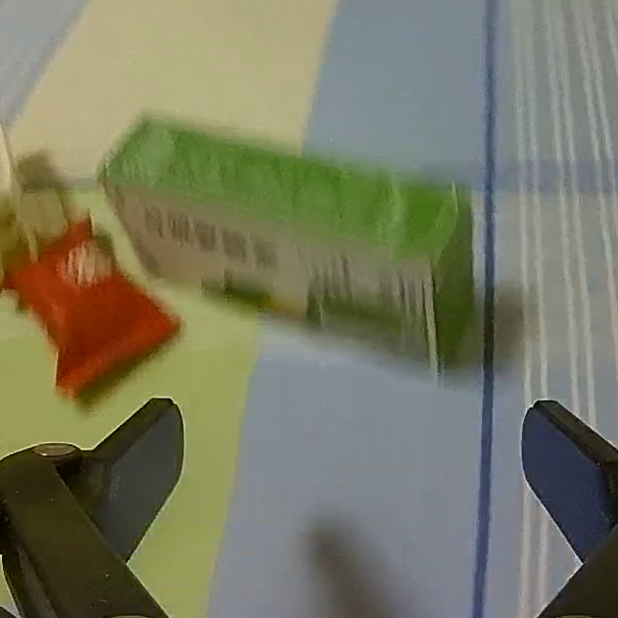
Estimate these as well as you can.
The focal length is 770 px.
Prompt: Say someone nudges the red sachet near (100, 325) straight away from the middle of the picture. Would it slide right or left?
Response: Left

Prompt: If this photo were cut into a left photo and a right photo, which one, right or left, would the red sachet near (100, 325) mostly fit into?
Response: Left

